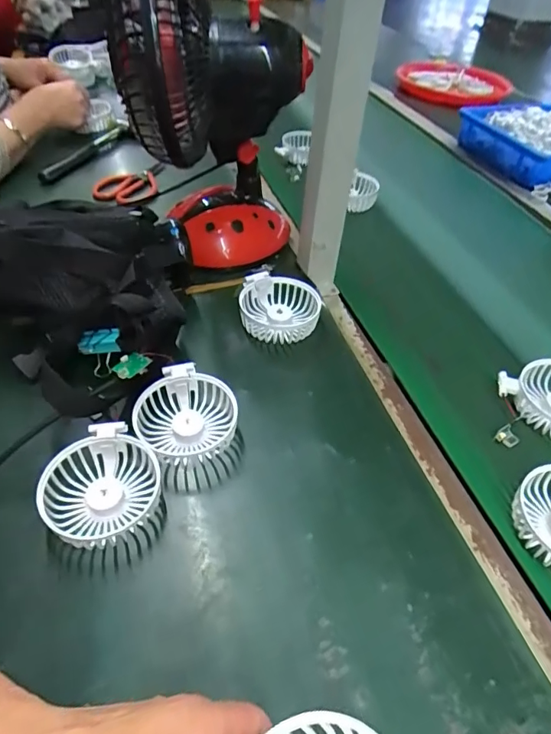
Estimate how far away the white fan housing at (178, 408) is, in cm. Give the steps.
Edge pixels: (132, 414), (238, 414)
Actual span ≈ 9.6 cm
Span in the image = 238 - 132 = 106 px
Focal length ≈ 470 px
Distance from the camera = focal length * actual span / span in the image = 470 * 9.6 / 106 = 42.6 cm
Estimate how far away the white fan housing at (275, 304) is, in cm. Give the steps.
Edge pixels: (238, 305), (322, 305)
Actual span ≈ 9.5 cm
Span in the image = 322 - 238 = 84 px
Distance from the camera = focal length * actual span / span in the image = 470 * 9.5 / 84 = 53.2 cm
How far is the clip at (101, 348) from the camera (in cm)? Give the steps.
Edge pixels: (97, 329), (96, 375)
Actual span ≈ 4.4 cm
Span in the image = sqrt((97 - 96)^2 + (375 - 329)^2) = 46 px
Distance from the camera = focal length * actual span / span in the image = 470 * 4.4 / 46 = 45.0 cm
